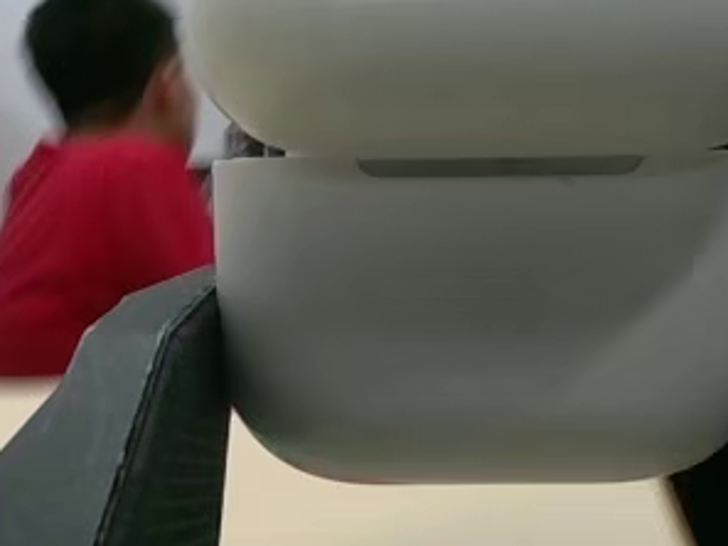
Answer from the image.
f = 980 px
Is it more than 5 centimeters from the camera to the surface at (x=534, y=448)?
Answer:
Yes
What is the true 3D distance from the surface at (x=286, y=178) to the surface at (x=453, y=330)? Use cm. Leave out the unit.
Answer:
2.0
How far is the surface at (x=232, y=350) from me, looking through this camera? Use cm. Leave out the unit.
Answer:
9.3
Is the camera more than 5 centimeters away from the surface at (x=453, y=330)?
Answer:
Yes
how far away is the surface at (x=532, y=259) from the camera in this shot
Use cm. Leave out the unit.
Answer:
8.5
